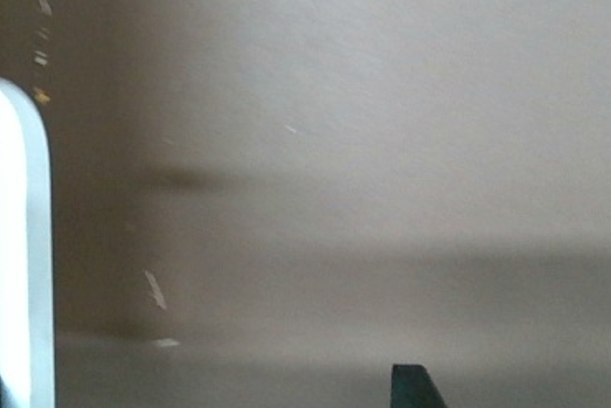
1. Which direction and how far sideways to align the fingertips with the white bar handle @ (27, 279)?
36 mm to the left
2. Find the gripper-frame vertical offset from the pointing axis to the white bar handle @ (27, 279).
34 mm up
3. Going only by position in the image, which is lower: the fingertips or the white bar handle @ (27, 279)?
the fingertips
